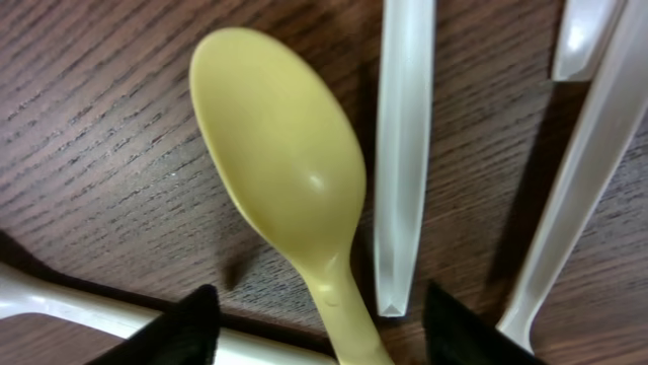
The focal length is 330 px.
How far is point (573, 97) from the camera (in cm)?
7.0
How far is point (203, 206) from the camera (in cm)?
8.9
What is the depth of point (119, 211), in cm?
9.3
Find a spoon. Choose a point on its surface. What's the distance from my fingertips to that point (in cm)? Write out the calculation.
Where the fingertips would meet: at (320, 302), depth ≈ 9.5 cm
Spoon: at (275, 127), depth ≈ 6.9 cm
Ahead = object depth - fingertip depth = 6.9 - 9.5 = -2.6 cm
Right of the fingertips ≈ -0.9 cm
Down from the fingertips ≈ -4.6 cm
Straight-line distance = √(ahead² + right² + down²) = √((-2.6)² + (-0.9)² + (-4.6)²) = 5.4 cm
